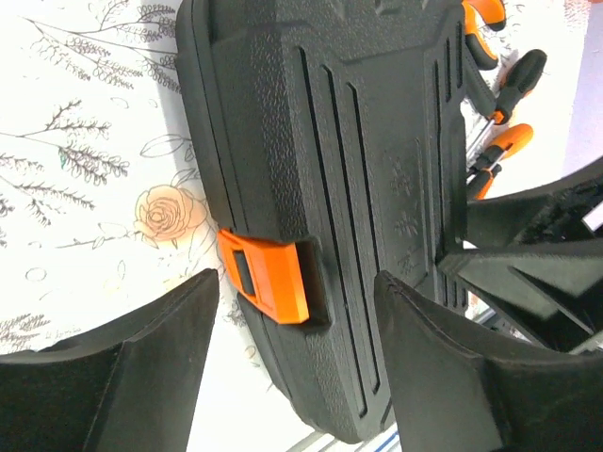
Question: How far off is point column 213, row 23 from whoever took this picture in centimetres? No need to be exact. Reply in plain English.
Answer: From the lens, point column 213, row 23 is about 12 centimetres away.

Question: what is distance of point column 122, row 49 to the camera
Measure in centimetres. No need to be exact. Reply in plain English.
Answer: Point column 122, row 49 appears at a camera distance of 14 centimetres.

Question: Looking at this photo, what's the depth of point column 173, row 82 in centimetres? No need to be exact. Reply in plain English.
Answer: The estimated depth of point column 173, row 82 from the camera is 16 centimetres.

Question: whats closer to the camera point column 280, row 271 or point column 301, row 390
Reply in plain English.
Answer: In the comparison between point column 280, row 271 and point column 301, row 390, the closer to the camera is point column 280, row 271.

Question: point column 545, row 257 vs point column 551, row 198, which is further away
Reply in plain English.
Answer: Of point column 545, row 257 and point column 551, row 198, the more distant from the viewpoint is point column 551, row 198.

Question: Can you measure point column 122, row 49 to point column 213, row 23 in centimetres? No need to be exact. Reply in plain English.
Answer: The segment joining point column 122, row 49 and point column 213, row 23 has a length of 5 centimetres.

